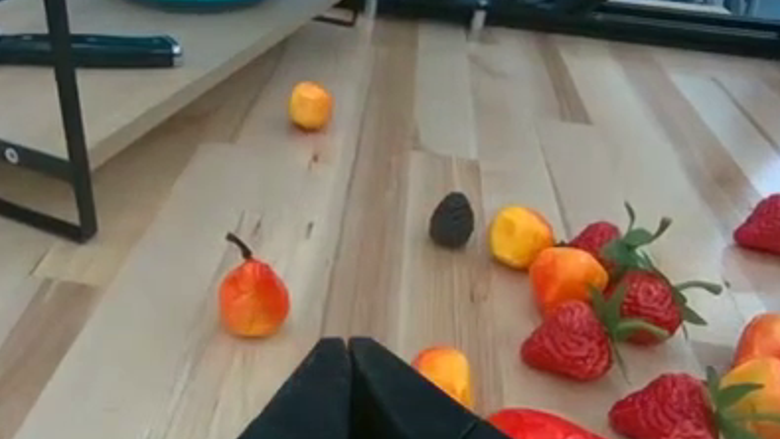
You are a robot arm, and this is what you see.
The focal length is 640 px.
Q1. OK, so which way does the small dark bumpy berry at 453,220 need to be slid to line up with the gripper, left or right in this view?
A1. left

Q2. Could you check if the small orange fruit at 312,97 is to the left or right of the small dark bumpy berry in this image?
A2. left

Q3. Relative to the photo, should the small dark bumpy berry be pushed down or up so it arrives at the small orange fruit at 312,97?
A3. up

